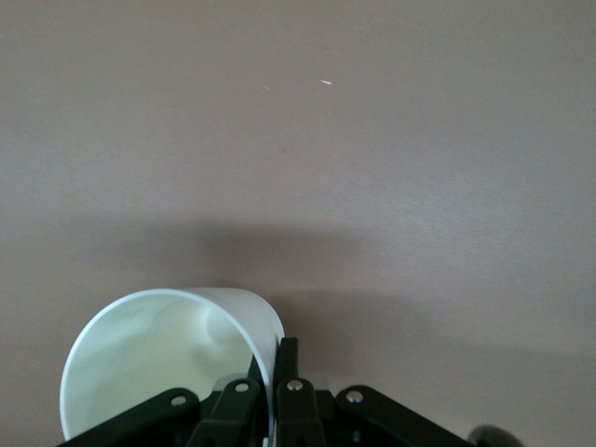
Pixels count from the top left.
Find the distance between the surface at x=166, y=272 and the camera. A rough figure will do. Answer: About 24 centimeters.
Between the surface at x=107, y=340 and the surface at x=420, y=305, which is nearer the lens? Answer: The surface at x=107, y=340.
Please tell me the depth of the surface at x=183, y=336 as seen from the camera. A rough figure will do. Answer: About 19 centimeters.
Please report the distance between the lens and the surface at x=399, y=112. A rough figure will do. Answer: About 23 centimeters.
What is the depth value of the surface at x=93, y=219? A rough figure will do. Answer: About 25 centimeters.
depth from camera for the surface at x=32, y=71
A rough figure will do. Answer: About 26 centimeters.
